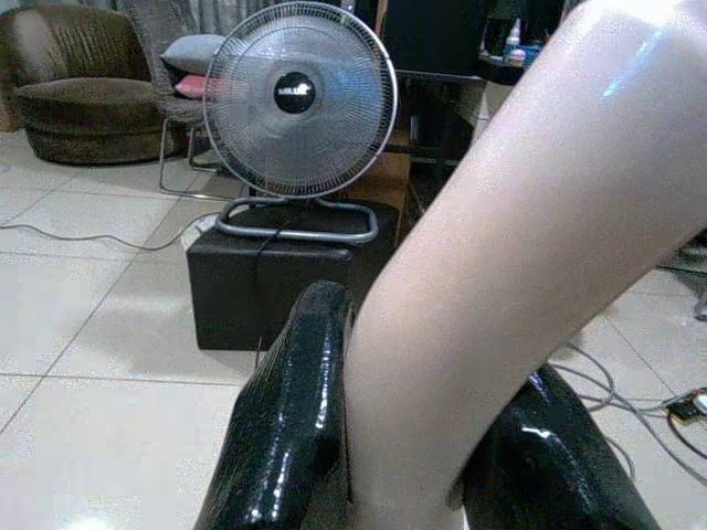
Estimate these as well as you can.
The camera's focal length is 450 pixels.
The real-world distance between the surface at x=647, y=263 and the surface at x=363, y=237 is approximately 96.5 cm.
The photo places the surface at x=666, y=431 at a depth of 101.1 cm.
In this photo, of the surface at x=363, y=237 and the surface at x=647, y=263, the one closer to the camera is the surface at x=647, y=263.
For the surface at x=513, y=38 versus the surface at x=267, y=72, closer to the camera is the surface at x=267, y=72.
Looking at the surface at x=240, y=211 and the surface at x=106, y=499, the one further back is the surface at x=240, y=211.
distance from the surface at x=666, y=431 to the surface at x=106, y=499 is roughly 116.7 cm
